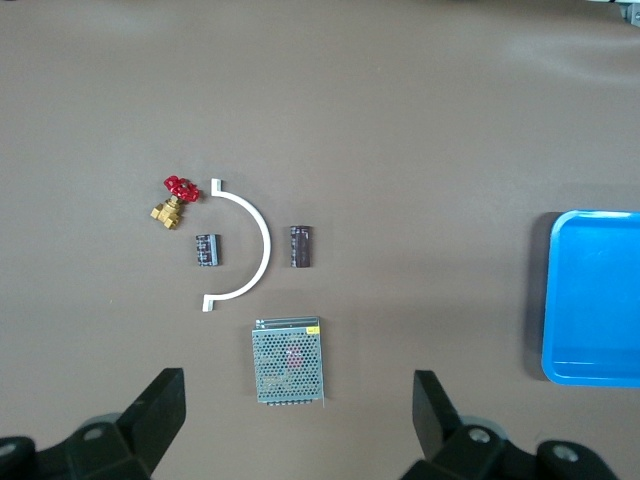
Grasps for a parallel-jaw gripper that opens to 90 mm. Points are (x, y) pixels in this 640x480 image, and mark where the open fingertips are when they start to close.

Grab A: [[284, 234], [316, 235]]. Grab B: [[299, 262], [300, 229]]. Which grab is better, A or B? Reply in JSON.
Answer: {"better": "A", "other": "too_narrow"}

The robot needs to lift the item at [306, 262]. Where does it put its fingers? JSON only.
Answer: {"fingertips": [[286, 246], [316, 246]]}

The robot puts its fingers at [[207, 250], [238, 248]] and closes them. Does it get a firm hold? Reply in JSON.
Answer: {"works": false, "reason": "finger_hits_object"}

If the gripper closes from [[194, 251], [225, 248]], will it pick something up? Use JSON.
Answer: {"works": true}

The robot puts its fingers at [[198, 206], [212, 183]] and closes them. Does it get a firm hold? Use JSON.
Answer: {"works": false, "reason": "slips"}

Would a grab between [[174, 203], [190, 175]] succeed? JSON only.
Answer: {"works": true}

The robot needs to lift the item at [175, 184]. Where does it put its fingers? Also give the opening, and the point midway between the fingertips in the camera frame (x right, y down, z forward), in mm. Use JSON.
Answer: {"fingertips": [[157, 178], [209, 203]], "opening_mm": 85, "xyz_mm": [-206, -79, 570]}

